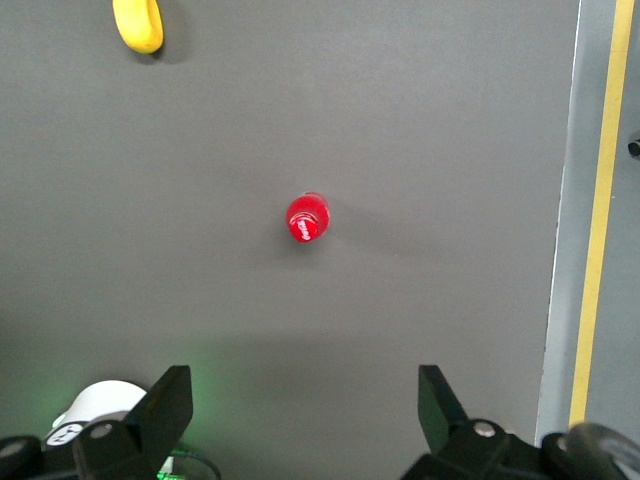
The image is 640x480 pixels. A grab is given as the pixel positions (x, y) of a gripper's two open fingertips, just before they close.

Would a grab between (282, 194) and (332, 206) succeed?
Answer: No

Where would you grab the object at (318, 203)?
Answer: [[278, 213], [328, 223]]

